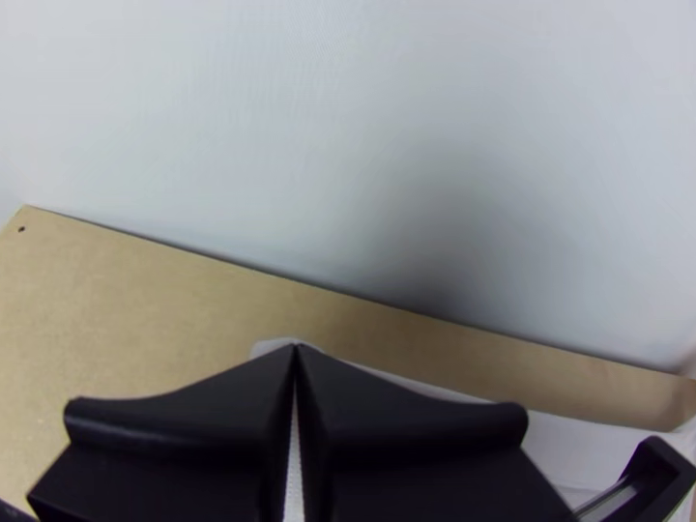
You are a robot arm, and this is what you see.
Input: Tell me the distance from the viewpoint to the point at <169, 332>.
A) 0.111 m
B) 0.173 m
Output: B
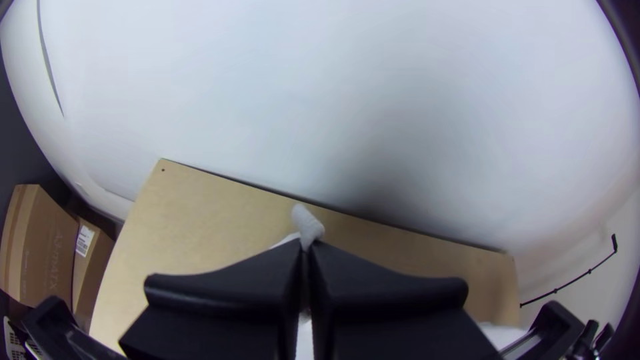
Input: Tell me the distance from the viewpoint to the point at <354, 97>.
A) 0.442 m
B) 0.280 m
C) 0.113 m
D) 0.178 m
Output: B
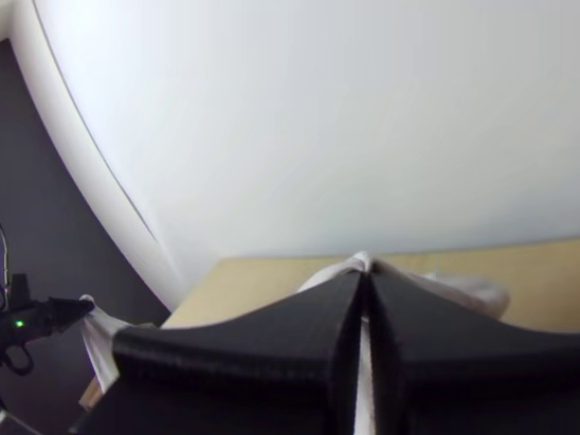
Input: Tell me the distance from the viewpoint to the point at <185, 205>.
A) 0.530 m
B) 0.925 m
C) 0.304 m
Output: B
